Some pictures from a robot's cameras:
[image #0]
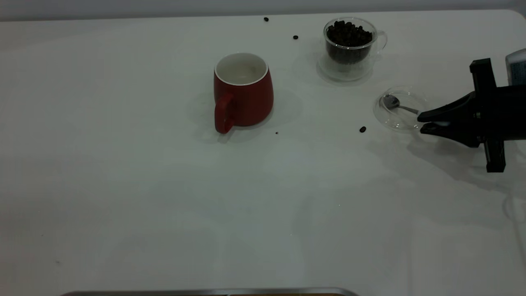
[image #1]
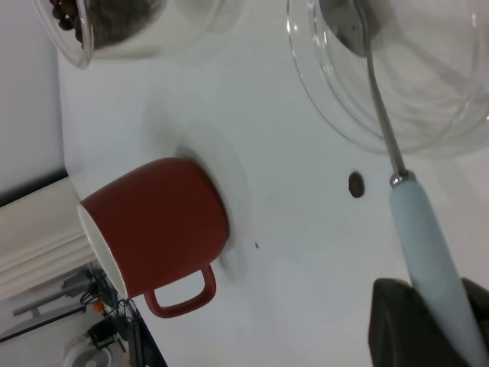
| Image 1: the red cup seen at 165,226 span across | 0.107m |
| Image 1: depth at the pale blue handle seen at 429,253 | 0.110m |
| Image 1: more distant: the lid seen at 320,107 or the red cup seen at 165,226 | the red cup |
